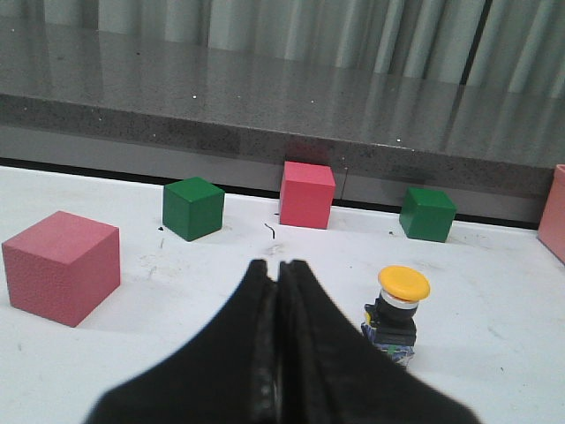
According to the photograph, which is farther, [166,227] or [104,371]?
[166,227]

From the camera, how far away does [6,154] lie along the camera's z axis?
56.4cm

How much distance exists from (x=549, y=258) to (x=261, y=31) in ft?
2.840

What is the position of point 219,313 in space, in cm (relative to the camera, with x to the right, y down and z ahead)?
(-1.3, 2.5, 8.9)

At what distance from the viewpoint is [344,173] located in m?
0.572

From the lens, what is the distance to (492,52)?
112.3 centimetres

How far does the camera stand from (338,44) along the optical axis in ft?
3.649

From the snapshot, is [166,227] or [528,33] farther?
[528,33]

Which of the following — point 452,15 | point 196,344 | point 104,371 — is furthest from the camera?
point 452,15

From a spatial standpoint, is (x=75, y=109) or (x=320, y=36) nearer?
(x=75, y=109)

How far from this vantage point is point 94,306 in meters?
0.353

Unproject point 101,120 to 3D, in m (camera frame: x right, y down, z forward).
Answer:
(-0.225, -0.089, 0.539)

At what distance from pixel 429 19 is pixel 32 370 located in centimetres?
111.0

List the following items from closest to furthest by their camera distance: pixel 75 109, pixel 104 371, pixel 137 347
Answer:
pixel 104 371 < pixel 137 347 < pixel 75 109

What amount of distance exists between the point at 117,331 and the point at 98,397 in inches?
2.36

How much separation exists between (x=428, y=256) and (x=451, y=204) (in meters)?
0.073

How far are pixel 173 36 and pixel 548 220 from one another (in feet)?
3.042

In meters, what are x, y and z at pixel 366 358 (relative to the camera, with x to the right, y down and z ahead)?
(0.014, 0.028, 0.073)

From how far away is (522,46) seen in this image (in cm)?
111.6

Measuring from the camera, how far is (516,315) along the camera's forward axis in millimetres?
428

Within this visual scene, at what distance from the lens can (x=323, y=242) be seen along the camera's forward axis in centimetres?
50.2

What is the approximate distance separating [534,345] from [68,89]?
23.86 inches

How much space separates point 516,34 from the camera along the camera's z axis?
111.8cm
